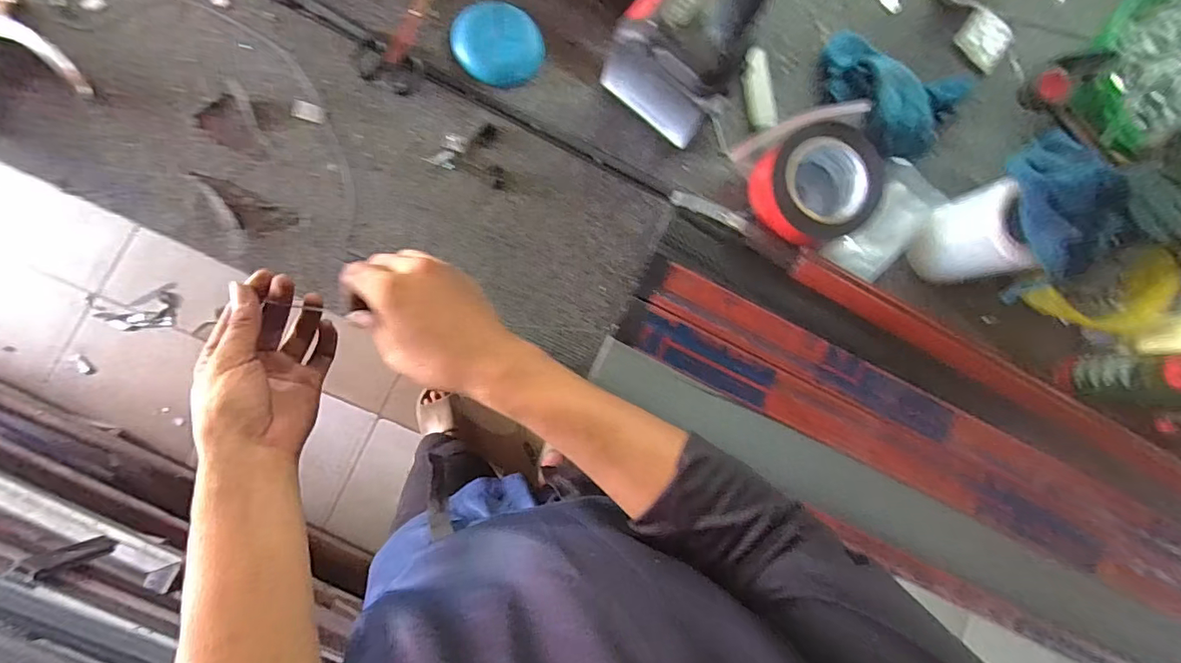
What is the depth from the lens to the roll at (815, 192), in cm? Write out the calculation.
Edge pixels: (746, 183), (884, 183)
Physical size across the line of sight ~ 14.3 cm
Apparent size = 884 - 746 = 138 px
Focal length ~ 500 px
Depth = focal length * physical size / apparent size = 500 * 14.3 / 138 = 51.8 cm
